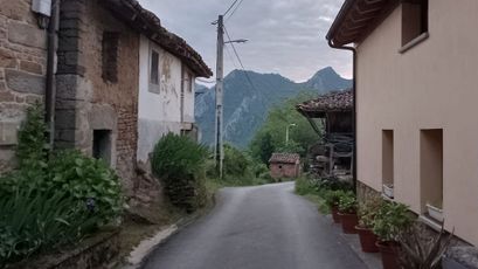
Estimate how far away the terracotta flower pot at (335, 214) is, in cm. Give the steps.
Opposite edges: (334, 206), (337, 223)
True size ≈ 36.9 cm
Size in pixels = √((337 − 334)² + (223 − 206)²) = 17 px
Focal length ≈ 550 px
Depth = focal length × true size ÷ size in pixels = 550 × 36.9 ÷ 17 = 1193.8 cm
